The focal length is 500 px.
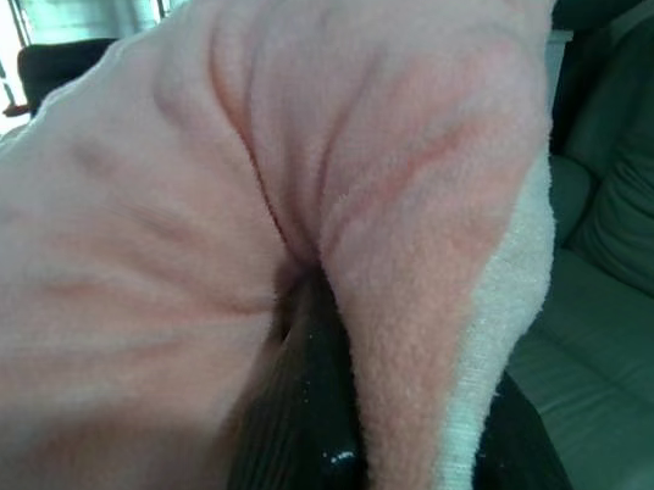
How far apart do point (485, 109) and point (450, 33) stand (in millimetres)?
21

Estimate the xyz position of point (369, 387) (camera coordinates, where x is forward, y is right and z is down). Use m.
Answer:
(0.060, 0.005, 0.017)

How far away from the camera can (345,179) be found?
0.08 metres

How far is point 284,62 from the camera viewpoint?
10.1cm

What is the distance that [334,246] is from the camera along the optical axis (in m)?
0.08

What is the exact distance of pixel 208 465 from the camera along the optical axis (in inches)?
3.25

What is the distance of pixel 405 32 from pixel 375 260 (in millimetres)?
45

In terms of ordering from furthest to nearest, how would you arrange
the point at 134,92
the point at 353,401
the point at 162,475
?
the point at 134,92 → the point at 162,475 → the point at 353,401

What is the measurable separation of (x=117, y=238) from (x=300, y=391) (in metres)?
0.06

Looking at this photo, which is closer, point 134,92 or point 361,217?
point 361,217

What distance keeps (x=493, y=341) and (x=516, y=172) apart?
0.03 m

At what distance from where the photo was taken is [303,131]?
0.315 feet

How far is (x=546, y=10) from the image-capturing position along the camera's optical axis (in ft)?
0.37

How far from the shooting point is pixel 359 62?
9.0cm

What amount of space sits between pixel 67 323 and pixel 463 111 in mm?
78

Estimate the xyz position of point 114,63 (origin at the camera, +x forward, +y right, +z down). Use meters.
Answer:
(0.122, -0.051, -0.044)

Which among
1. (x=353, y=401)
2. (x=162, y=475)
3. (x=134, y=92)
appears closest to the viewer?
(x=353, y=401)

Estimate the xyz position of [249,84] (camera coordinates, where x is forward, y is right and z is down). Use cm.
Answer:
(10.6, -1.6, -3.4)

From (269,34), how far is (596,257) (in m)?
1.13

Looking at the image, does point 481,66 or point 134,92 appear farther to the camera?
point 134,92

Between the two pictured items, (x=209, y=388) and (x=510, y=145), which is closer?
(x=510, y=145)

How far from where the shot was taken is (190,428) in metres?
0.09

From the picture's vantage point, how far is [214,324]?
0.10 metres
